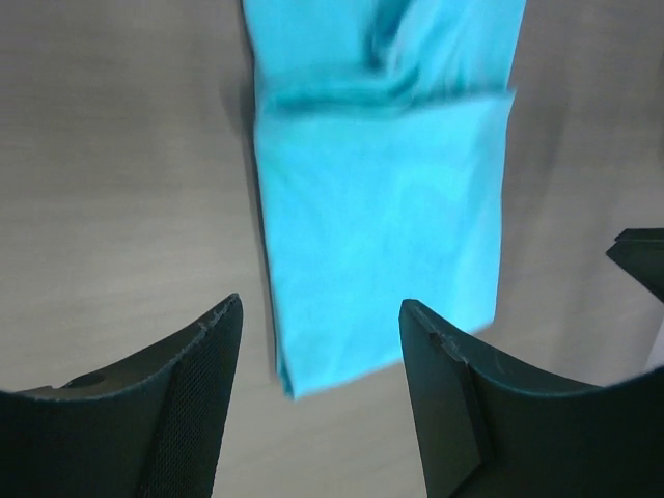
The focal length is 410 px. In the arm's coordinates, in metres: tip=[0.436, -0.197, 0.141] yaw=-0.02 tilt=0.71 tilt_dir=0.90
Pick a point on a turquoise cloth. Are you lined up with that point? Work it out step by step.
Turquoise cloth: pixel (384, 98)
Where the gripper would land if it went straight down: (232, 223)
Offset right in the picture ≈ 0.098 m
Offset up in the picture ≈ 0.074 m
Picture right, in the arm's axes = (cos(yaw), sin(yaw)) = (cos(-0.02), sin(-0.02)) = (1.000, -0.020)
Picture up, in the arm's axes = (-sin(yaw), cos(yaw)) = (0.020, 1.000)
Move = offset right * picture right + offset up * picture up = 0.098 * (1.000, -0.020) + 0.074 * (0.020, 1.000) = (0.099, 0.072) m
Target = tip + move = (0.436, -0.197) + (0.099, 0.072) = (0.535, -0.125) m
Length of the move = sqrt(0.099^2 + 0.072^2) = 0.122 m
Lined up (within 0.02 m)? 0.122 >= 0.02, so no
